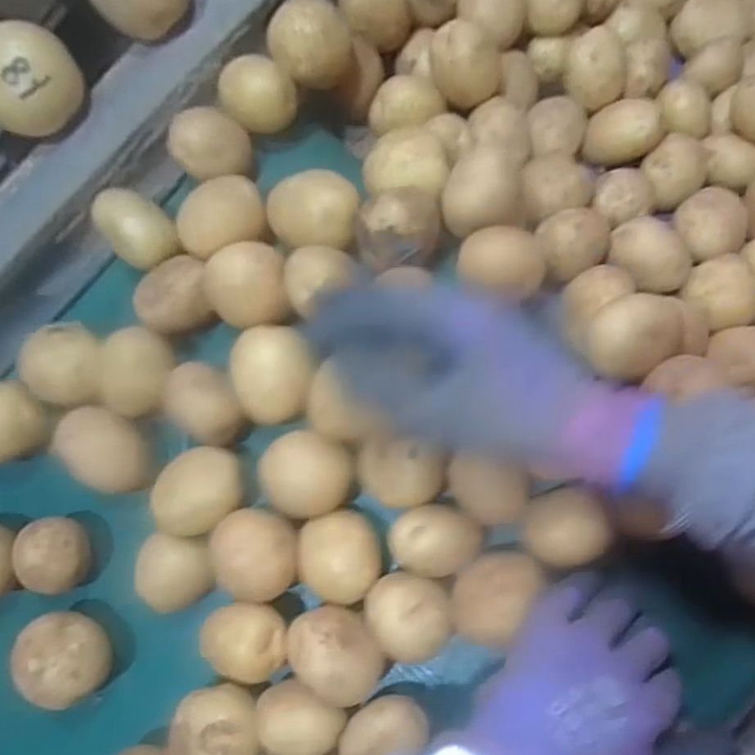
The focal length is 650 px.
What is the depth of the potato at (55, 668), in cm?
40.5
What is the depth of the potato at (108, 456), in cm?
42.1
